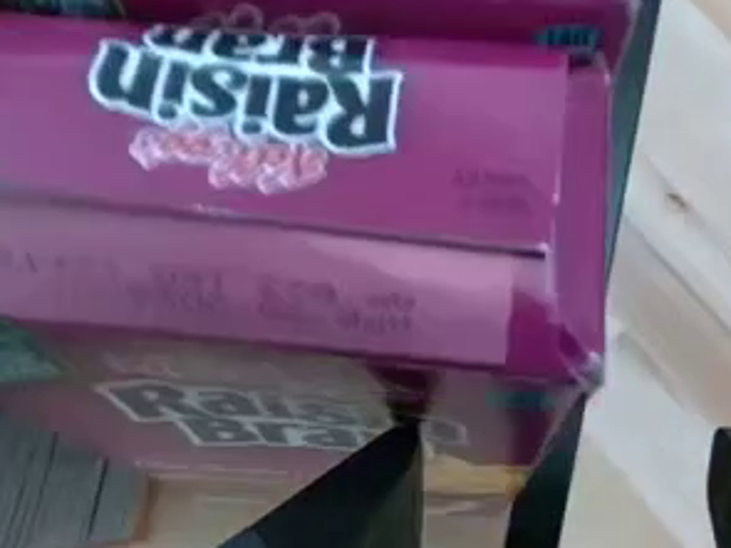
farther of the surface at (390, 75) and the surface at (660, 303)	the surface at (660, 303)
the surface at (561, 110) distance to camera	8.0 cm
the surface at (390, 75) distance from the surface at (561, 110)	1.8 cm
camera range to the surface at (283, 321)	8.0 cm
the surface at (172, 497) → the surface at (283, 321) length	13.2 cm
the surface at (154, 544) observed depth	19.6 cm
camera range to the surface at (172, 497)	19.7 cm
